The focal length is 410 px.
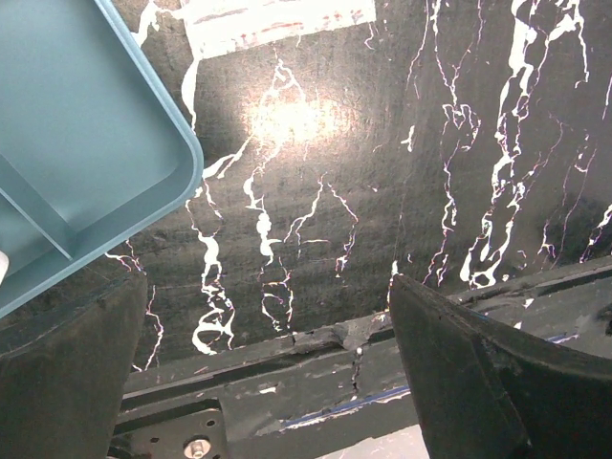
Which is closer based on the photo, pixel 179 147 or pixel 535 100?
pixel 179 147

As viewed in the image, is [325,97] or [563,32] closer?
[325,97]

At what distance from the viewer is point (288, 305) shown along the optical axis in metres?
0.276

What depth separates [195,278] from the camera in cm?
23.9

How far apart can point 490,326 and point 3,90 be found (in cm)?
19.6

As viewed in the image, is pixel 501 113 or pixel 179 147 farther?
pixel 501 113

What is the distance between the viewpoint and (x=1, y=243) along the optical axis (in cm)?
18.6

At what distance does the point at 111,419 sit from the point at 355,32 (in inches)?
7.84

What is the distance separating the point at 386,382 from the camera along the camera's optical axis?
0.360m

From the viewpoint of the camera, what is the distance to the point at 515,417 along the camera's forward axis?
3.02 inches

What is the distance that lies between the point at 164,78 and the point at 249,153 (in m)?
0.056

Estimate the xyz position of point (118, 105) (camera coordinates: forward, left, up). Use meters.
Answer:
(0.180, 0.085, 0.056)

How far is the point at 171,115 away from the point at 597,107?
0.292 metres

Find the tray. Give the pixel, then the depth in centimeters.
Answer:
(29, 125), 17.0 centimeters

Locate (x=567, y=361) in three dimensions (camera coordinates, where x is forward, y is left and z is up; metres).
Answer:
(0.074, -0.045, -0.023)

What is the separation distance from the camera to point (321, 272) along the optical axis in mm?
273

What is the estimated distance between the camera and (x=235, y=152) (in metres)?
0.214

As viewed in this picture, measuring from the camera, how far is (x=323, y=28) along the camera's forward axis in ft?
0.667
